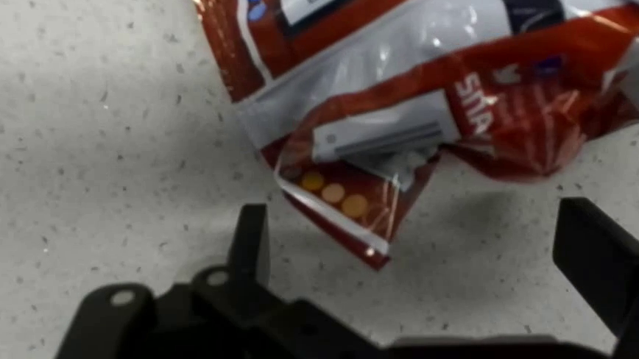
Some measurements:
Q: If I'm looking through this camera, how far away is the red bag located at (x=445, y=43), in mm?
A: 105 millimeters
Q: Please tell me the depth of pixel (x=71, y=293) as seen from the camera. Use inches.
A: 8.0 inches
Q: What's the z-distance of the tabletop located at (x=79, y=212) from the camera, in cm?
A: 19.0 centimeters
